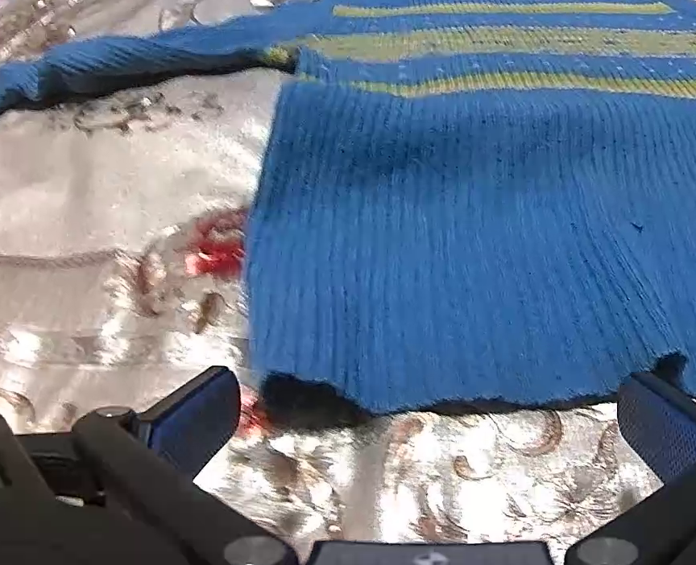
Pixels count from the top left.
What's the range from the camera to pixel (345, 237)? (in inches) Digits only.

10

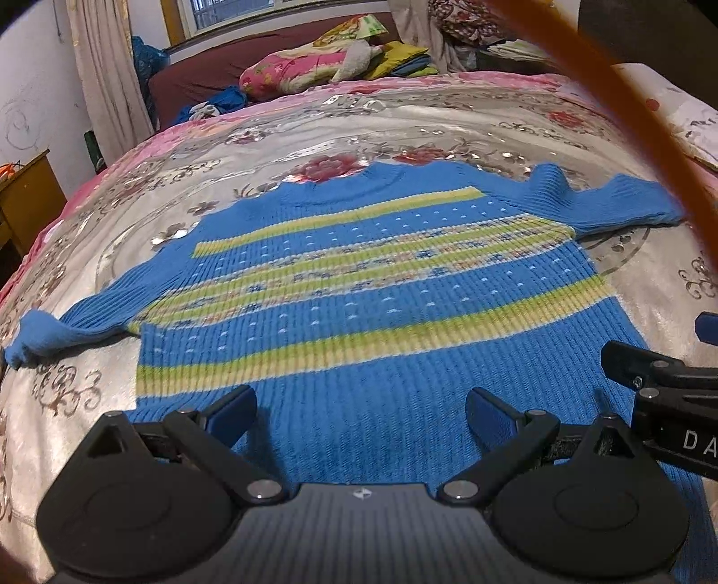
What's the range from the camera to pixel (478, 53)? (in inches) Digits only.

52

